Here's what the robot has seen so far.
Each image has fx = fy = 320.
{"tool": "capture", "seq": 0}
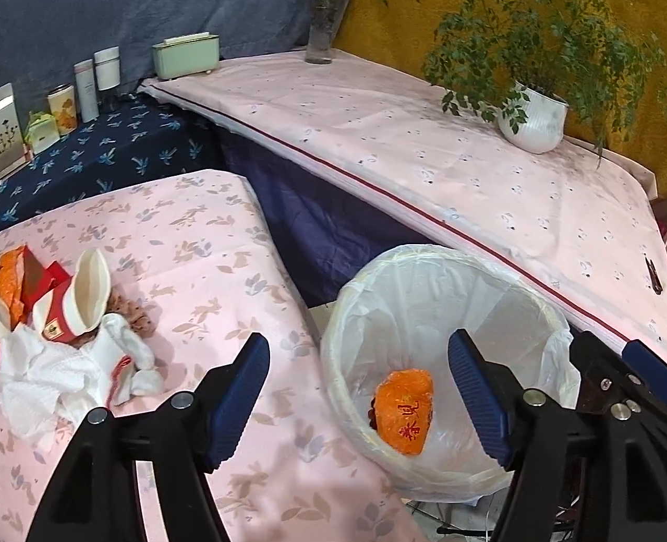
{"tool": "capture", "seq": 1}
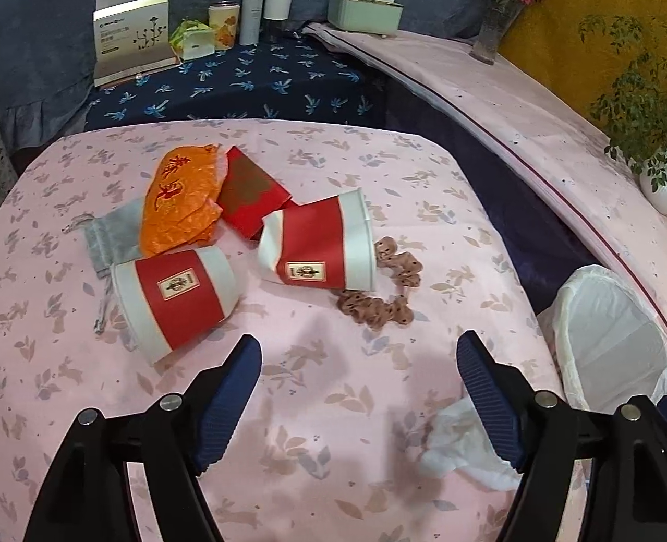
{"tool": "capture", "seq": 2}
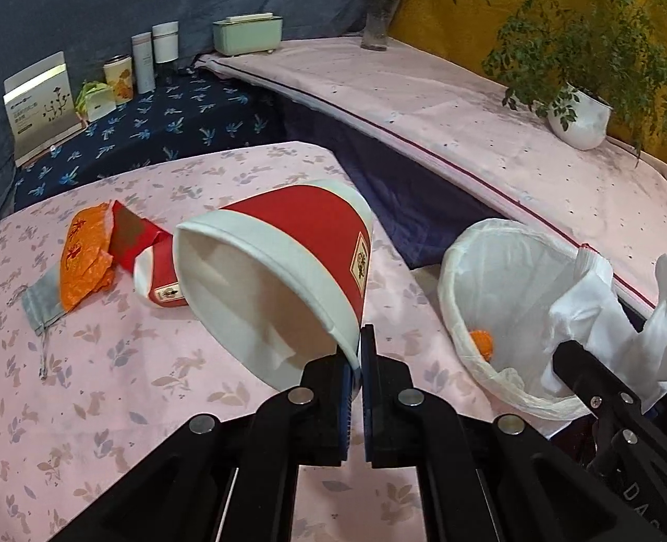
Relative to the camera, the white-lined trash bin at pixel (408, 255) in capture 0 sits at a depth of 0.33 m.
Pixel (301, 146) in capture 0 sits 0.45 m from the camera.
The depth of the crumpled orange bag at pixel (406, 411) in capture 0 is 0.42 m.
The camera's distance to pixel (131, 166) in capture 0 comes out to 0.61 m.
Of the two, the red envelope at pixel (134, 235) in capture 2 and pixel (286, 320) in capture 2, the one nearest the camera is pixel (286, 320) in capture 2.
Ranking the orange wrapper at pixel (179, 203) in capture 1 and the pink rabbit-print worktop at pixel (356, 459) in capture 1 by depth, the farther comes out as the orange wrapper.
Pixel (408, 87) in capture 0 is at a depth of 0.80 m.
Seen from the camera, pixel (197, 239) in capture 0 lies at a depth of 0.34 m.
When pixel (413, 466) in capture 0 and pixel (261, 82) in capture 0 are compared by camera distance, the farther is pixel (261, 82) in capture 0.
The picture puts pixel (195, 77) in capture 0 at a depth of 0.72 m.
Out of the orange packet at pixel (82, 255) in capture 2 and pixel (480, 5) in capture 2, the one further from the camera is pixel (480, 5) in capture 2.
